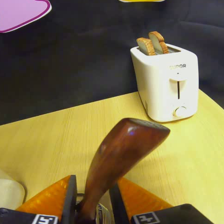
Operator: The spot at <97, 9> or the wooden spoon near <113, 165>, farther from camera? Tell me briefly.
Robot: It would be the spot at <97, 9>.
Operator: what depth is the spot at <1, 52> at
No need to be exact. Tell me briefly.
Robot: I'd say 0.28 m.
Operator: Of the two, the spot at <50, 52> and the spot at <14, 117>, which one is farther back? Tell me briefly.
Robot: The spot at <14, 117> is farther.
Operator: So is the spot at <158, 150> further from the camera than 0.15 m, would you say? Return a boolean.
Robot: True
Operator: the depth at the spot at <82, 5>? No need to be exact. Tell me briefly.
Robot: It's roughly 0.25 m from the lens.
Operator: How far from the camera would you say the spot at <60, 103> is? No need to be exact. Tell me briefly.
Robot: The camera is 0.46 m from the spot at <60, 103>.
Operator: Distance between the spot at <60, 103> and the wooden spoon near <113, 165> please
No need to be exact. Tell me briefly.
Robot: 0.42 m or so.
